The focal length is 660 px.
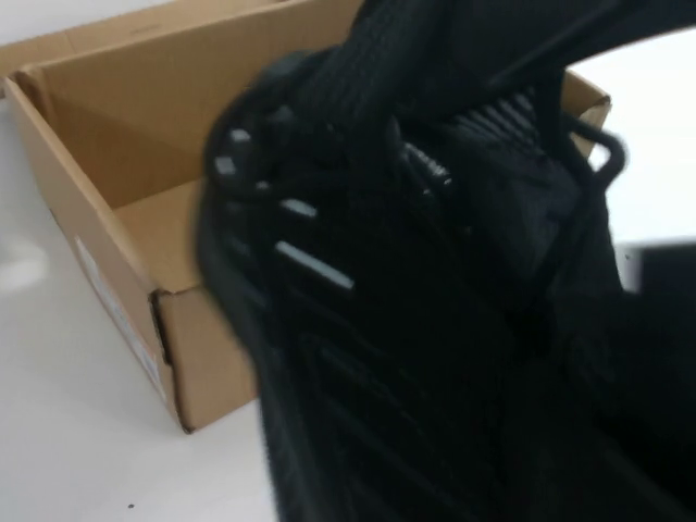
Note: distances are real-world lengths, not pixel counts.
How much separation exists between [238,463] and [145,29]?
1.414 feet

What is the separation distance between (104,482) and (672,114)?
23.03 inches

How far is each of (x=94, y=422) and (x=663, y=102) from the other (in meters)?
0.585

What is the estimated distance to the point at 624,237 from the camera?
1.690ft

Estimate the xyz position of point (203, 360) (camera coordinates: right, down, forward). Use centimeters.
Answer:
(-7.1, 4.3, 33.4)

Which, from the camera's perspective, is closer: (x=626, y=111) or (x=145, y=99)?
(x=145, y=99)

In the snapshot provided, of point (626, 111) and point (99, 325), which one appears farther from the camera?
point (626, 111)

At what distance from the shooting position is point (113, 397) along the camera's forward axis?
39.5cm

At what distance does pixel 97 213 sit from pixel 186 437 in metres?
0.139

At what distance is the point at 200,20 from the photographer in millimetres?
631

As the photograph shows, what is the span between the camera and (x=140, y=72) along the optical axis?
0.444 m

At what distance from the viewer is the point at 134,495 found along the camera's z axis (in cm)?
35.6

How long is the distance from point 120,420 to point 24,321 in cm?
10.3

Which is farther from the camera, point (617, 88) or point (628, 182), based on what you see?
point (617, 88)

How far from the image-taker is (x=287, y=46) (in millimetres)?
501

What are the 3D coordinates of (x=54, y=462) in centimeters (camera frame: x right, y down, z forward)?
(-15.9, 10.3, 36.6)

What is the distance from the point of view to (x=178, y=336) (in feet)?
1.012

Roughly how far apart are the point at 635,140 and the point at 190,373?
18.37 inches

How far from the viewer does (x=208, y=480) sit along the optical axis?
0.364 meters

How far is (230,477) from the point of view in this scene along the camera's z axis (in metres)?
0.365

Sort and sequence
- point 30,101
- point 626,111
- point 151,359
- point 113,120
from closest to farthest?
point 151,359
point 30,101
point 113,120
point 626,111

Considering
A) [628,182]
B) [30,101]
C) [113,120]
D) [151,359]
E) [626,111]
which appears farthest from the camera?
[626,111]

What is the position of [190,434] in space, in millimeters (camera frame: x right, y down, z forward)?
(-88, 92, 381)
